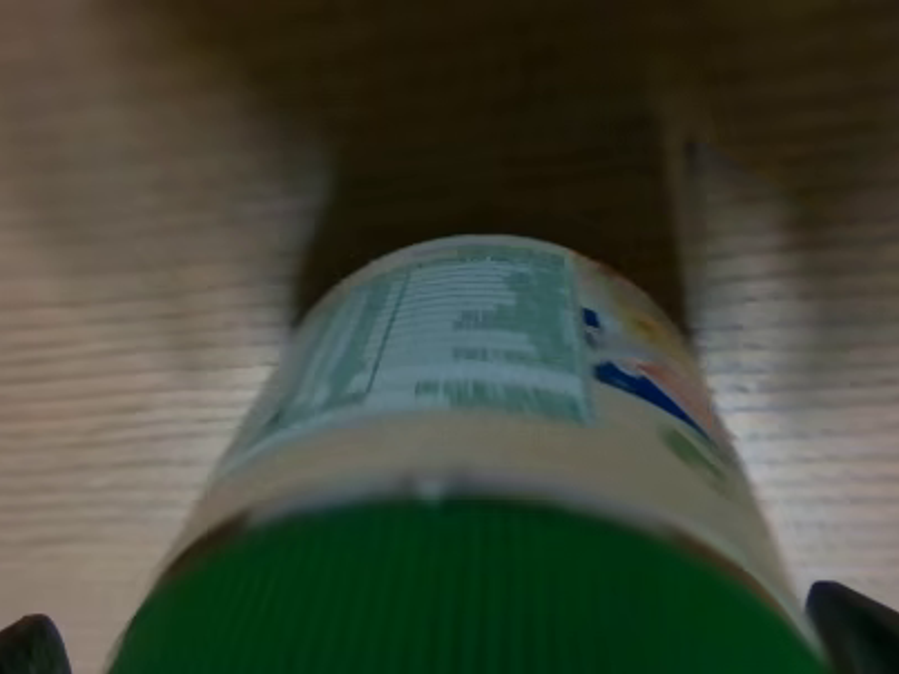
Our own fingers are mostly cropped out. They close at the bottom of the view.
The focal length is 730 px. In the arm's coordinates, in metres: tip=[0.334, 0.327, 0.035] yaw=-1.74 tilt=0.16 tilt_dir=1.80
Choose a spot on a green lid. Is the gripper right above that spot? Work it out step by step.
Green lid: at (404, 650)
Going straight down, the gripper lands at: (448, 489)
Gap right in the picture ~ 0.004 m
Gap up in the picture ~ 0.040 m, ignoring height (the point only appears below the landing spot because of the viewpoint)
Picture right, in the arm's axes = (cos(yaw), sin(yaw)) = (cos(-1.74), sin(-1.74)) = (-0.168, -0.986)
Picture up, in the arm's axes = (-sin(yaw), cos(yaw)) = (0.986, -0.168)
Move = gap right * picture right + gap up * picture up = 0.004 * (-0.168, -0.986) + 0.040 * (0.986, -0.168) = (0.039, -0.011) m
Goal = tip + move = (0.334, 0.327) + (0.039, -0.011) = (0.373, 0.316) m
Distance to move = sqrt(0.039**2 + (-0.011)**2) = 0.041 m
Lined up (within 0.02 m)? 0.041 >= 0.02, so no
